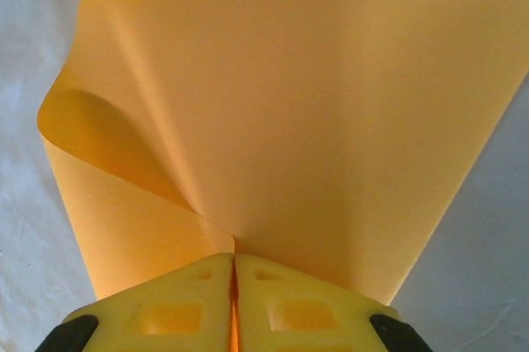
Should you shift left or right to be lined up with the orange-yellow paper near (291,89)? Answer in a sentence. In this image, the orange-yellow paper near (291,89) sits on the gripper's right.
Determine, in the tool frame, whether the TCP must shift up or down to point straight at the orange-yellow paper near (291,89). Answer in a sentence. For pointing at the orange-yellow paper near (291,89), the required vertical shift in the end effector's frame is up.
